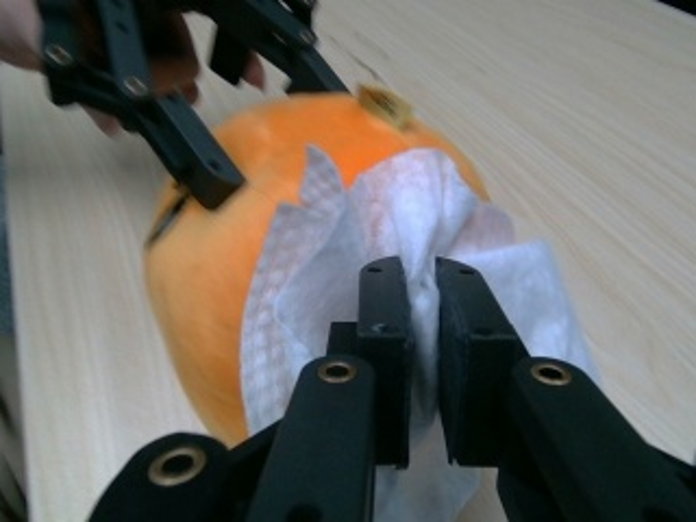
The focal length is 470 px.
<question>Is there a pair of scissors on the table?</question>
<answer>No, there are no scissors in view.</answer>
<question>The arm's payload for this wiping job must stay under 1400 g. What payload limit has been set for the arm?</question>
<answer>1400 g</answer>
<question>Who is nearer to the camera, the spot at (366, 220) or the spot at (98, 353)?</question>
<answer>the spot at (366, 220)</answer>
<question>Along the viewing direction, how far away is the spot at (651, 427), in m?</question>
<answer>0.18 m</answer>
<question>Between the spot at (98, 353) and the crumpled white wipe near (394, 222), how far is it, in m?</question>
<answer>0.16 m</answer>
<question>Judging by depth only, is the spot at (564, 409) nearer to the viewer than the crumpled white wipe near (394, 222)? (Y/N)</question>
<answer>Y</answer>
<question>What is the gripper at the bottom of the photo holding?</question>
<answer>A crumpled white cloth or wipe</answer>
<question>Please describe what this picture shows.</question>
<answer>Black gripper jaws pinch a white wipe against a large orange, pumpkin-like object on a pale wood-grain table, while another black gripper touches the object from the upper left with a hand behind it.</answer>
